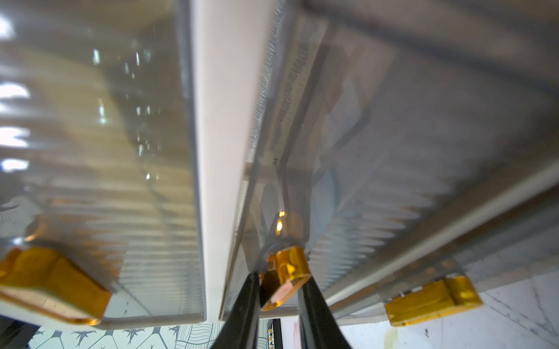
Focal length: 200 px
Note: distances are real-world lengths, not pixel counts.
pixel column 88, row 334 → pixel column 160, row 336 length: 17.1 cm.
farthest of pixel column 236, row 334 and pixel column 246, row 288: Pixel column 246, row 288.
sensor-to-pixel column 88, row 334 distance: 49.5 cm.
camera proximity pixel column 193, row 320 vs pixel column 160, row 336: Pixel column 193, row 320.
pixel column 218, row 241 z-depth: 7.4 cm.
